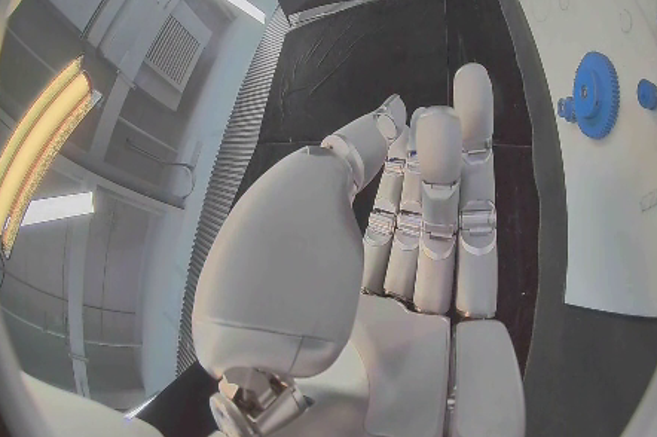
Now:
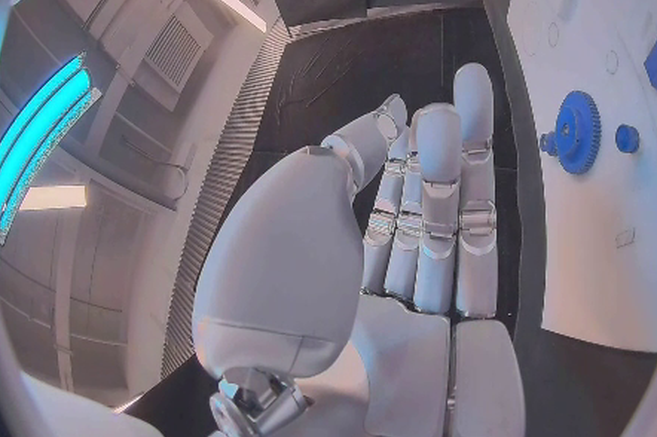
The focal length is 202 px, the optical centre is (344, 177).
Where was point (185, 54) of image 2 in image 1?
[185, 52]
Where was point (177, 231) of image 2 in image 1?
[186, 228]
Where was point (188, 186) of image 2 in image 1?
[195, 183]
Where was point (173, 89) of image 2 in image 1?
[175, 89]
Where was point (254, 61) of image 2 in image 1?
[255, 53]
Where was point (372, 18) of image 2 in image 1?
[373, 0]
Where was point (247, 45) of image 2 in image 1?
[247, 38]
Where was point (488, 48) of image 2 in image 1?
[495, 22]
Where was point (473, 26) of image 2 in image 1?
[476, 1]
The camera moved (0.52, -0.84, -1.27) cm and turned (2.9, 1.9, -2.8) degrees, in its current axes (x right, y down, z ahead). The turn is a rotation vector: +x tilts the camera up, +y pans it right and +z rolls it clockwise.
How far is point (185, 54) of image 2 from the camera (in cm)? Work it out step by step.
In image 1: (185, 52)
Lens distortion: too large to triangulate
Estimated depth ≈ 149.6 cm
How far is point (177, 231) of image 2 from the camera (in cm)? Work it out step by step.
In image 1: (186, 228)
Lens distortion: too large to triangulate
Estimated depth ≈ 126.7 cm
